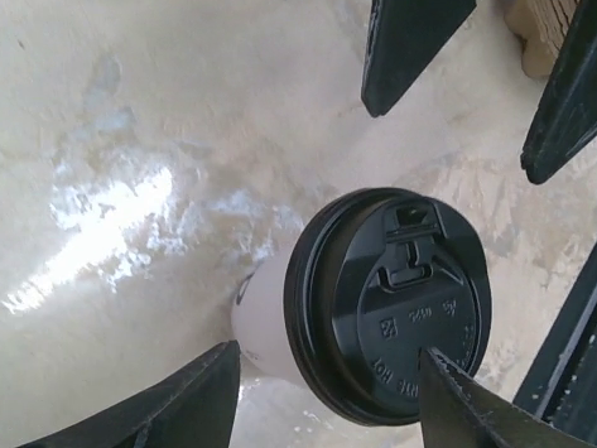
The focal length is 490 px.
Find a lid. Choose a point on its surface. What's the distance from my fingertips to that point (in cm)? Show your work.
Where the fingertips would meet: at (326, 354), depth ~ 14.8 cm
Lid: at (390, 308), depth ~ 17.2 cm
Forward = object depth - fingertip depth = 17.2 - 14.8 = 2.4 cm
Right of the fingertips ~ 2.1 cm
Down from the fingertips ~ -1.2 cm
Straight-line distance = sqrt(forward**2 + right**2 + down**2) = sqrt(2.4**2 + 2.1**2 + (-1.2)**2) = 3.4 cm
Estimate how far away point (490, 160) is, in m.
0.39
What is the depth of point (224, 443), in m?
0.13
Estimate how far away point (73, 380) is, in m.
0.22
